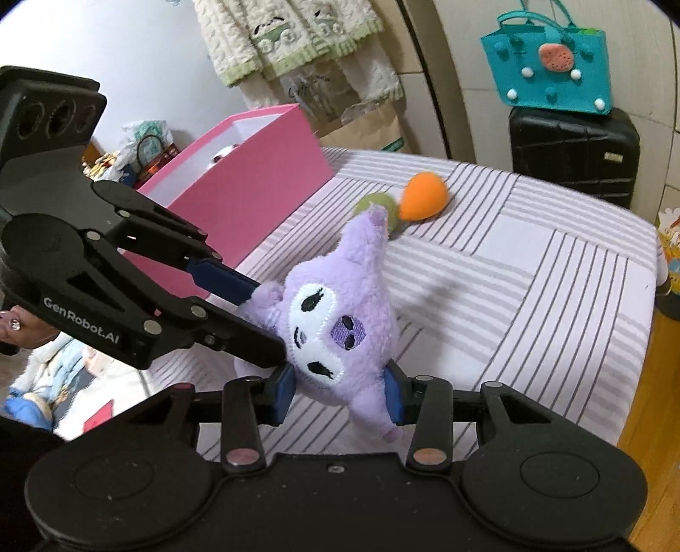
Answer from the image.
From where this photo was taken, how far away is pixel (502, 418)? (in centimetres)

7.3 centimeters

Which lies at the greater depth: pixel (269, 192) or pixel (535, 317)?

pixel (269, 192)

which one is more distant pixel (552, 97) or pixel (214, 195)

pixel (552, 97)

